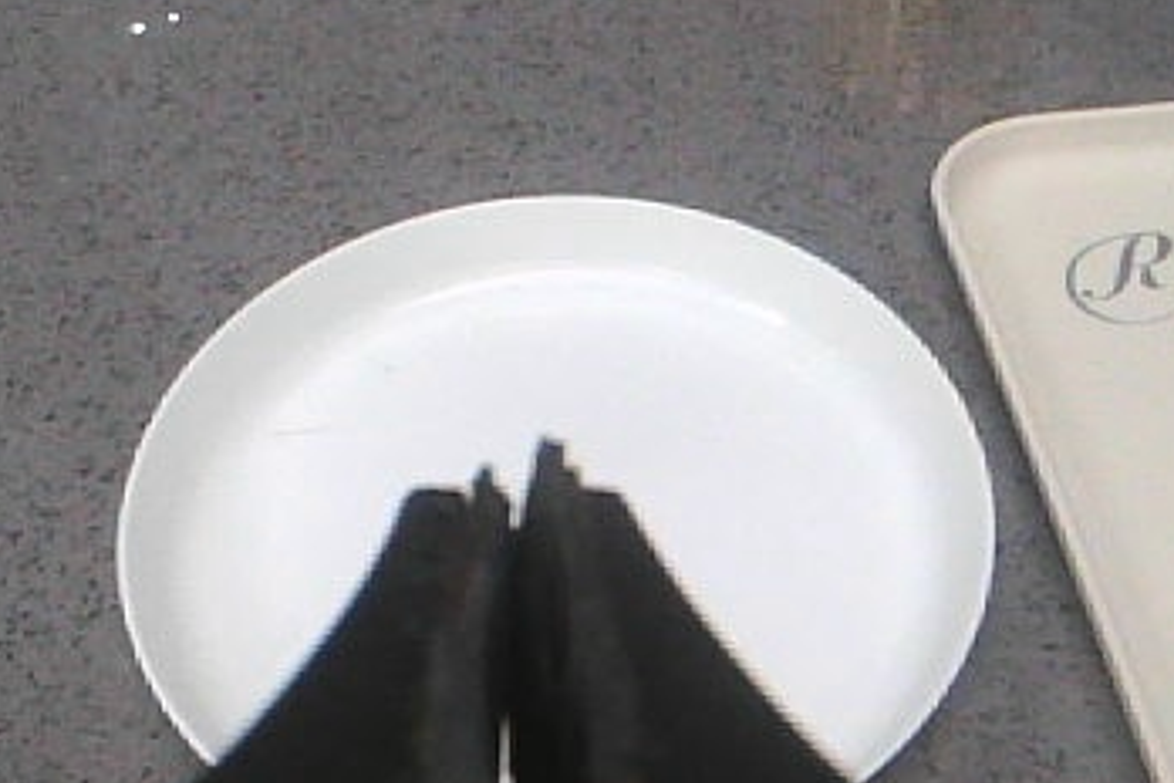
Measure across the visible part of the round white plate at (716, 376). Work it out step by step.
Real span ≈ 18.5 cm
Edges: (134, 469), (991, 495)
Span in pixels = sqrt((991 - 134)^2 + (495 - 469)^2) = 857 px
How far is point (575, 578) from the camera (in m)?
0.10
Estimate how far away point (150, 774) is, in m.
0.33
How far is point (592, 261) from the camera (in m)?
0.42
